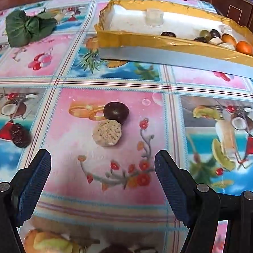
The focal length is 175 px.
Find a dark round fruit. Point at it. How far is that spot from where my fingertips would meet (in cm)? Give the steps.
Where the fingertips would meet: at (103, 153), depth ≈ 12.9 cm
Dark round fruit: at (116, 112), depth ≈ 16.2 cm
Forward = object depth − fingertip depth = 16.2 − 12.9 = 3.3 cm
Right of the fingertips ≈ 1.2 cm
Down from the fingertips ≈ -3.0 cm
Straight-line distance = √(forward² + right² + down²) = √(3.3² + 1.2² + (-3.0)²) = 4.6 cm
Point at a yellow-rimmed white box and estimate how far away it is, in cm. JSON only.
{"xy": [176, 54], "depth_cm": 21.2}
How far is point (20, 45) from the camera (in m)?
0.307
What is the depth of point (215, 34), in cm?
25.9
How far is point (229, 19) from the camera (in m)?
0.289
